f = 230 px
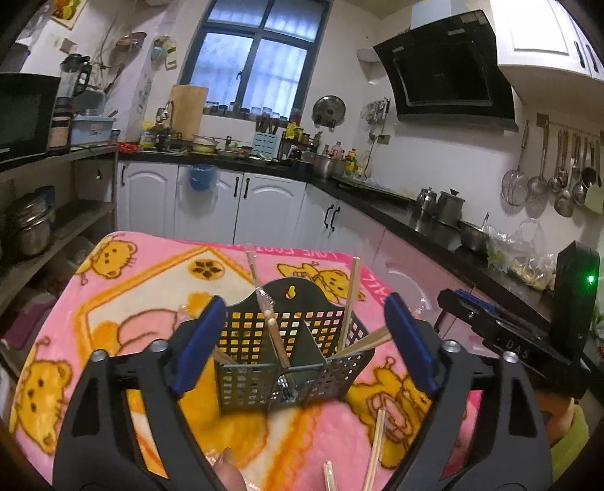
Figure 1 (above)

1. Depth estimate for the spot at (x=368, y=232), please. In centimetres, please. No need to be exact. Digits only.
87
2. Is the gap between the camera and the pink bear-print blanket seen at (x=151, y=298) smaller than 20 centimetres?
No.
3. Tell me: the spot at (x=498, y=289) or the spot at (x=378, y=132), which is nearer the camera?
spot at (x=498, y=289)
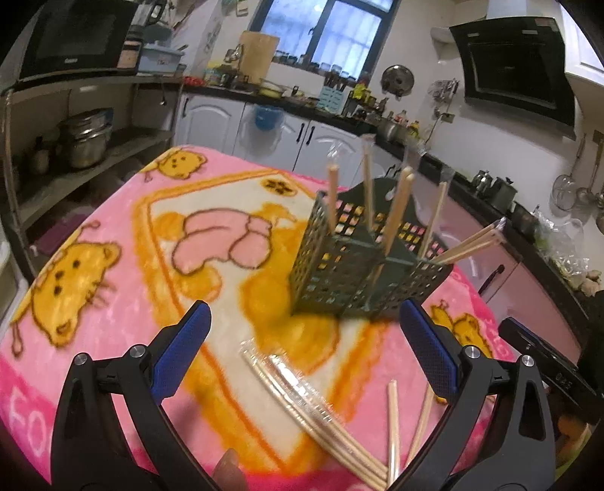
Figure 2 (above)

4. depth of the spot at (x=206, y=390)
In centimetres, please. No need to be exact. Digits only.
15
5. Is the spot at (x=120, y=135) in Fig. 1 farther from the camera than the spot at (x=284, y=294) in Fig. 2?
Yes.
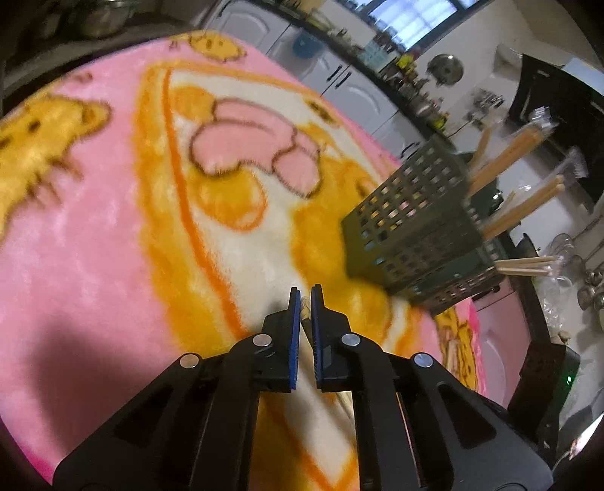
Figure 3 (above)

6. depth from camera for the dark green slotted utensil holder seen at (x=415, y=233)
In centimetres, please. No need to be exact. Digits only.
15
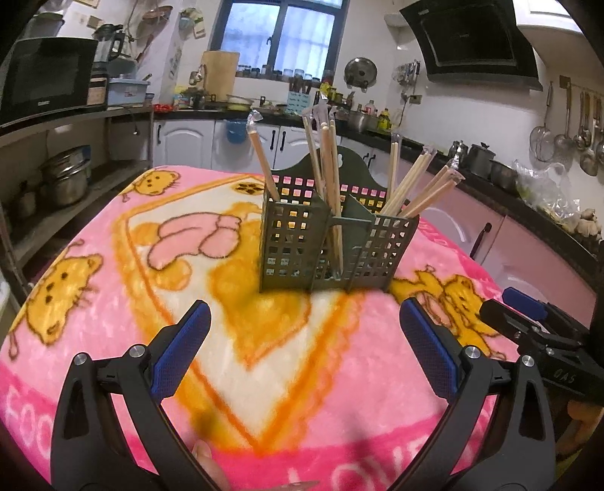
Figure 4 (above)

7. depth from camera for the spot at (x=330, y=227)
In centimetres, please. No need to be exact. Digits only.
24
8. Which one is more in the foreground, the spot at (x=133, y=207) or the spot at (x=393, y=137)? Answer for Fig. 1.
spot at (x=133, y=207)
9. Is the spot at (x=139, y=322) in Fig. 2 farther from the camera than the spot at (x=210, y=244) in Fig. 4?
No.
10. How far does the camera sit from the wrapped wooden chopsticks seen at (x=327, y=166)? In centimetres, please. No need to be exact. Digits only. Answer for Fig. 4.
20
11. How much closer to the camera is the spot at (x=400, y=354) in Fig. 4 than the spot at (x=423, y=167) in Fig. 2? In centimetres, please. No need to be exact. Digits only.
61
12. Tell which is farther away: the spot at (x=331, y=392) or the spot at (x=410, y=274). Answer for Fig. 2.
spot at (x=410, y=274)
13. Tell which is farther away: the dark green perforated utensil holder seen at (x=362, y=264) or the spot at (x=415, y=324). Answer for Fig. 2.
dark green perforated utensil holder seen at (x=362, y=264)
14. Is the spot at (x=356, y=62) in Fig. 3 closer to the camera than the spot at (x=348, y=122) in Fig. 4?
Yes.
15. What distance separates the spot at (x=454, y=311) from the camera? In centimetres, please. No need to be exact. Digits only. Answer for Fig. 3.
33
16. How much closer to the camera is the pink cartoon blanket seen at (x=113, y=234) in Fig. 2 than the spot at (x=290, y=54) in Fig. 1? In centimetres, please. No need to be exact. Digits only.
140
